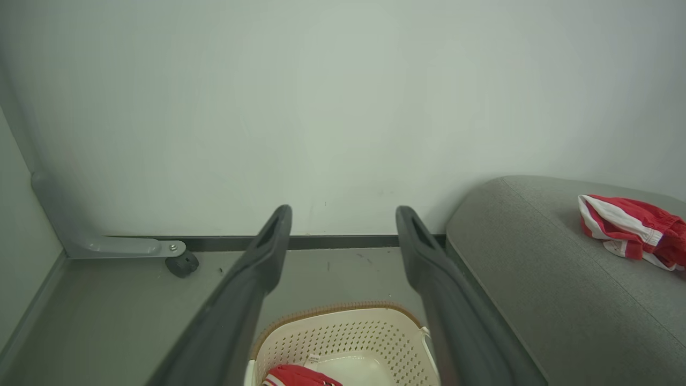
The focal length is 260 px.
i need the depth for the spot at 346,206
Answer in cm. 65.8 cm
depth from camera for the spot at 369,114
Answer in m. 0.516 m
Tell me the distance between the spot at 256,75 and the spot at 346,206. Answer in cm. 35.5 cm
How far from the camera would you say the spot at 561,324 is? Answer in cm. 46.0 cm
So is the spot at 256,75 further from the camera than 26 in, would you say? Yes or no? no
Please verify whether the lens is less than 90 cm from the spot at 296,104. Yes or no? yes
